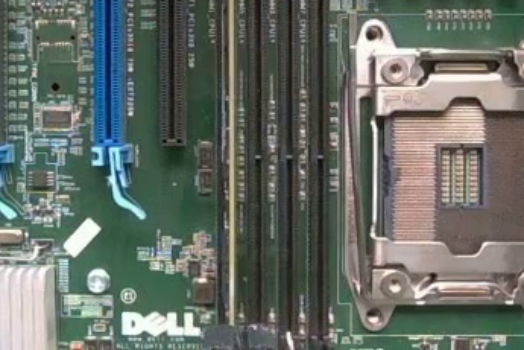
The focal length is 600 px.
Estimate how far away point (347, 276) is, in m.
0.20
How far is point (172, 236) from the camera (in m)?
0.20
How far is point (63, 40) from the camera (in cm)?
20.3
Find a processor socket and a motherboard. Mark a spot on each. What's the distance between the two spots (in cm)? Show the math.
Processor socket: at (457, 172), depth ~ 19.8 cm
Motherboard: at (66, 63), depth ~ 20.3 cm
Offset across the image ~ 13.6 cm
Depth offset = 20.3 - 19.8 = 0.5 cm
Total distance = sqrt(offset across the image**2 + depth offset**2) = sqrt(13.6**2 + 0.5**2) = 13.6 cm
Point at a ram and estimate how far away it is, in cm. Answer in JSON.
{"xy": [230, 125], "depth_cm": 18.7}
